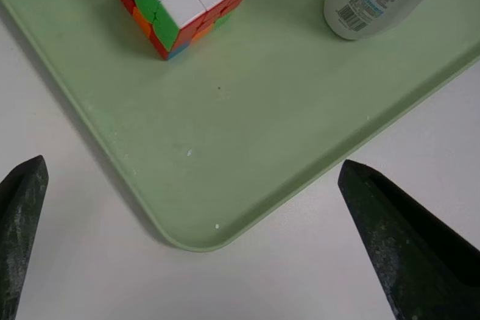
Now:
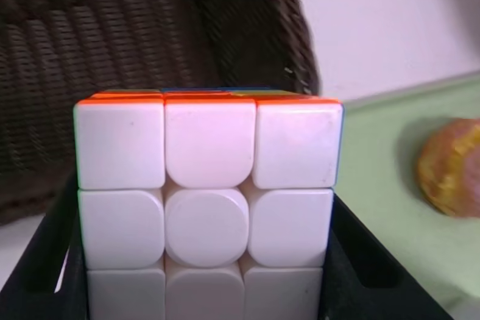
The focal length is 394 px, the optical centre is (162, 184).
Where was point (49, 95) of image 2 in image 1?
out of view
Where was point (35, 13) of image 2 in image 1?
out of view
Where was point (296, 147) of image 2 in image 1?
out of view
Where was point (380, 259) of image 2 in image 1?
on the gripper
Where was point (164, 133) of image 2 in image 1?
out of view
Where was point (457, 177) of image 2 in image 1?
out of view
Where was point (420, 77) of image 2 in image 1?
out of view
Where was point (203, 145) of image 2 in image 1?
out of view
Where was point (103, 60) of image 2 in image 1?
out of view
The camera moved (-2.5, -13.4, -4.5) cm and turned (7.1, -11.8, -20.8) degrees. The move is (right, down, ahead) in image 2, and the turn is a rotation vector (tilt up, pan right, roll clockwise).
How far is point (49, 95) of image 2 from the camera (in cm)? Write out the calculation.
Match in image 1: out of view, so can't triangulate
Depth by eye ≈ 32.9 cm
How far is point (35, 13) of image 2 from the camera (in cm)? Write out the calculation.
Match in image 1: out of view, so can't triangulate
Depth by eye ≈ 33.0 cm
